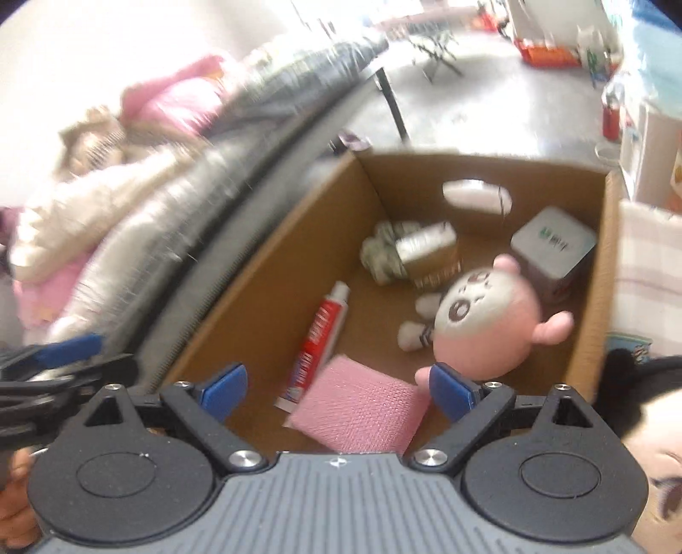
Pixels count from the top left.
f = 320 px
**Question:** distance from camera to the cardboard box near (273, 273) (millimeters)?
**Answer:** 304

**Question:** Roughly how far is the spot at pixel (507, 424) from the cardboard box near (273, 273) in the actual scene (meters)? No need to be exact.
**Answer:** 0.26

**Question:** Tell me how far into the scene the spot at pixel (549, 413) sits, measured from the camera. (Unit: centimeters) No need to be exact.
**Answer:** 7

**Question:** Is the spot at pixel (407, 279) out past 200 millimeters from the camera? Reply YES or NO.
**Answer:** YES

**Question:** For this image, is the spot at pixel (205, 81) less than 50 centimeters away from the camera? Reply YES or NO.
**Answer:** NO

